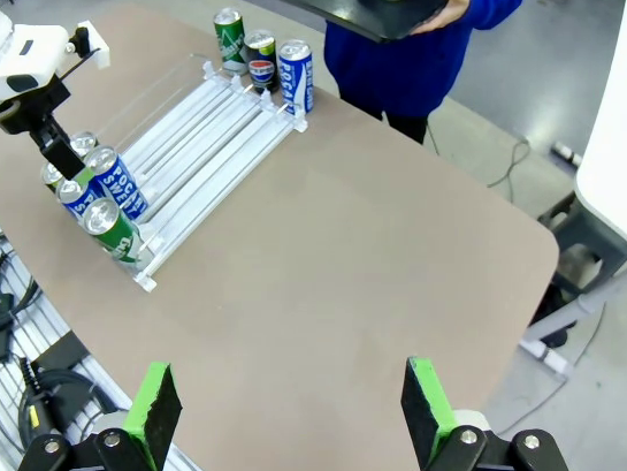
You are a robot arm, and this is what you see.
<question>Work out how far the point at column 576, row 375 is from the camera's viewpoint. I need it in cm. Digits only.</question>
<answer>136.5</answer>
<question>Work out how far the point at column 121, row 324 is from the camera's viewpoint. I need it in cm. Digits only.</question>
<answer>56.3</answer>
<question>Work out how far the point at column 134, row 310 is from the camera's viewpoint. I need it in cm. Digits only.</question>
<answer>57.2</answer>
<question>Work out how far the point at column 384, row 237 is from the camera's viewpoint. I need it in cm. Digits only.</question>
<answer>61.4</answer>
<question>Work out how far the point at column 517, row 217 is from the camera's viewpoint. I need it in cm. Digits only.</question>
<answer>62.7</answer>
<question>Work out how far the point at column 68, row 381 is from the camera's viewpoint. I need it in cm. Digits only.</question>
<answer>64.8</answer>
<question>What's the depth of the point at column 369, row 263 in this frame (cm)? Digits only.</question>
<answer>59.8</answer>
